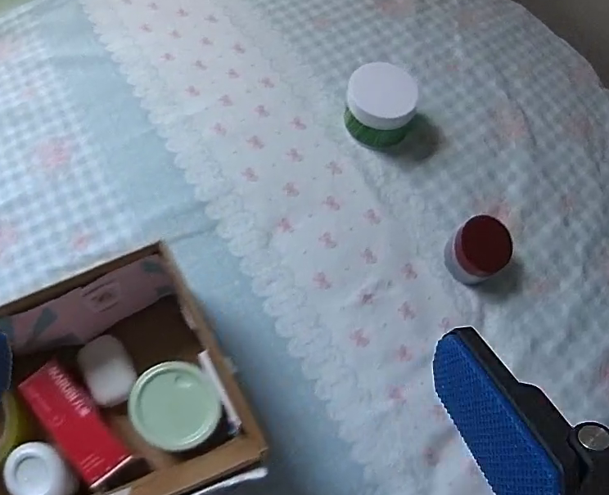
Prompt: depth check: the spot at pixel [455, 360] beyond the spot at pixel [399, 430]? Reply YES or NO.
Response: NO

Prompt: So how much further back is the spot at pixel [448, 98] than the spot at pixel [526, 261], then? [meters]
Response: 0.069 m

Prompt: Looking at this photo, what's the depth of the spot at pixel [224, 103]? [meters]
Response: 0.482 m

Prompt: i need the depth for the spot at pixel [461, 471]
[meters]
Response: 0.357 m

